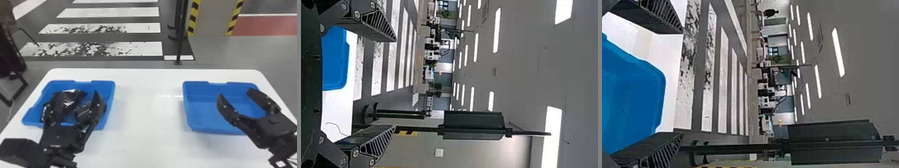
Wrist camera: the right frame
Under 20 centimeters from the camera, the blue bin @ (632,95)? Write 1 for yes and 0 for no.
0

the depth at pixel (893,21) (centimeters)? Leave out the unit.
254.2

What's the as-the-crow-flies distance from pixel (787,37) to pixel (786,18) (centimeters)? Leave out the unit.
97.7

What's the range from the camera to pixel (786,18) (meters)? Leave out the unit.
9.334

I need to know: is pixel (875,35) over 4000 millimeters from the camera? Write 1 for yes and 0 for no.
0

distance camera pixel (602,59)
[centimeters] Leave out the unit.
30.4

